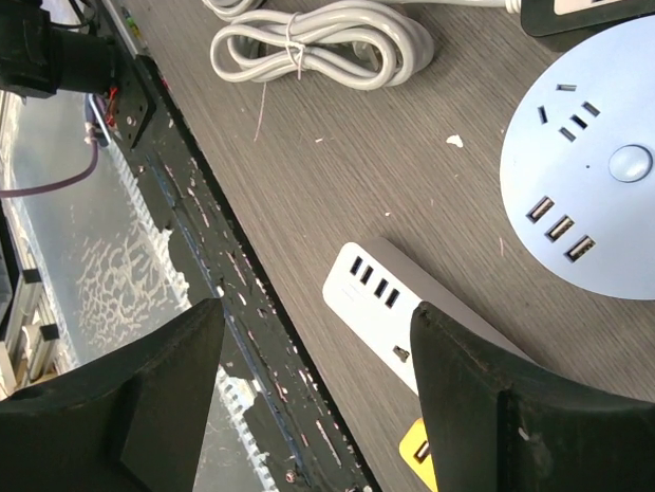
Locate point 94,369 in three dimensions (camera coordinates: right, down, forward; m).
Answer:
(-0.045, 0.024, 0.086)

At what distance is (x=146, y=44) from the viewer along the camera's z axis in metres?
0.484

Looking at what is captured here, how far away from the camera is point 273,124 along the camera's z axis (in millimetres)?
361

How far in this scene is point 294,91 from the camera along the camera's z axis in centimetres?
34.2

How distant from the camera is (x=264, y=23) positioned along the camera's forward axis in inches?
12.25

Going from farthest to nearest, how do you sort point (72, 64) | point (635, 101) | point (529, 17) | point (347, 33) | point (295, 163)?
1. point (72, 64)
2. point (295, 163)
3. point (347, 33)
4. point (529, 17)
5. point (635, 101)

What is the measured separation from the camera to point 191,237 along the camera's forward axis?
17.91 inches

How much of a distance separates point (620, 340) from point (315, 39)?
230mm

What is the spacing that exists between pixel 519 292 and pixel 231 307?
0.263 m

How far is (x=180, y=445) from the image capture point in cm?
10.5

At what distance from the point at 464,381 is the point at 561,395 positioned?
0.077ft

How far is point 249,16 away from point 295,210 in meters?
0.138

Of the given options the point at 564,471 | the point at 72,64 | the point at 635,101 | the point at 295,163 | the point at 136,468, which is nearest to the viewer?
the point at 564,471

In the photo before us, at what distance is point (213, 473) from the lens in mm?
469

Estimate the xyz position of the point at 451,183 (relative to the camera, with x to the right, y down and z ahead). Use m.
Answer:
(0.071, -0.036, 0.264)

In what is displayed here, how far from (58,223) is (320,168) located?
1.862ft

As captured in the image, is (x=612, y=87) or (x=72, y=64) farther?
(x=72, y=64)

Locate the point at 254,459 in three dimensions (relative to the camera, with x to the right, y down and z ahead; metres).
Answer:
(-0.068, 0.198, 0.418)

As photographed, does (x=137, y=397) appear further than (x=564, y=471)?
Yes

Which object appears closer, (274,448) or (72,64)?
(274,448)

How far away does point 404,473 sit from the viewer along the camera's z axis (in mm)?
307

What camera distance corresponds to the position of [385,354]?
0.886 ft

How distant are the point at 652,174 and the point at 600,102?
0.035m
